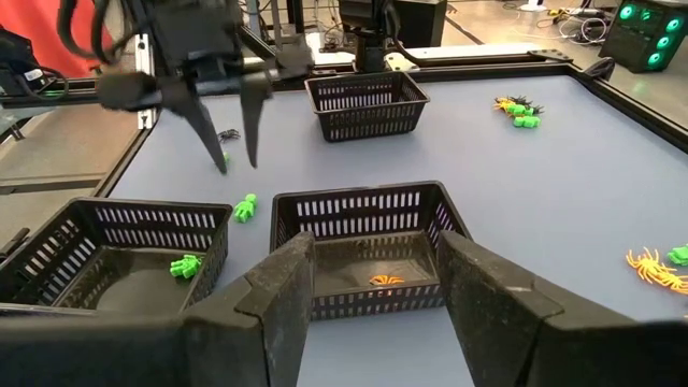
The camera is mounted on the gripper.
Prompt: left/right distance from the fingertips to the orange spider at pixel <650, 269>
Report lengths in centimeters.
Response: 25.6 centimeters to the right

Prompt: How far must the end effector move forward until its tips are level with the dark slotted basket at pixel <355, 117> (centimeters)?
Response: 36.4 centimeters

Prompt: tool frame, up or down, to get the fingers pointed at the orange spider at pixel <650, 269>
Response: down

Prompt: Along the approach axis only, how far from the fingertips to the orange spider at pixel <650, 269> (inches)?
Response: 6.5 inches

